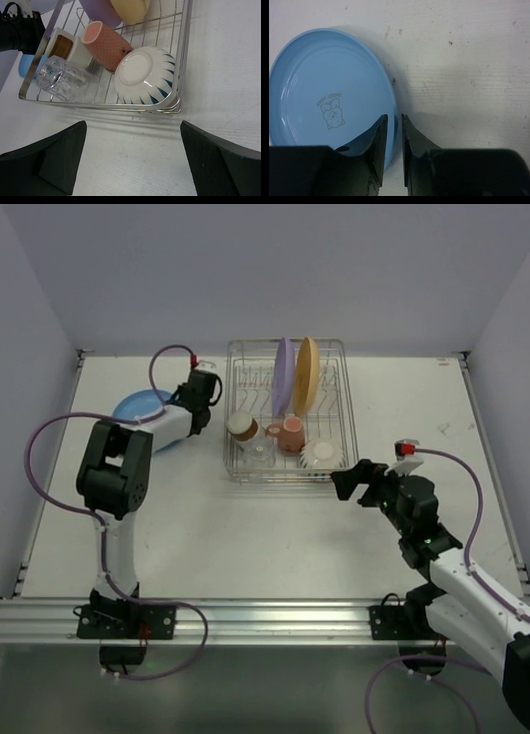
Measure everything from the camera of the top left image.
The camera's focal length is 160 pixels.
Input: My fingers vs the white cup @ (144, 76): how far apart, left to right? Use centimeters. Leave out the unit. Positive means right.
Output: 1.6
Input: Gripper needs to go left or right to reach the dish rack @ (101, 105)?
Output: left
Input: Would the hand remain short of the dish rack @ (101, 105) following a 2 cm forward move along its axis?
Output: Yes
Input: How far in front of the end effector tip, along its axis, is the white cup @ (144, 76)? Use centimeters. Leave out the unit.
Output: 8.2
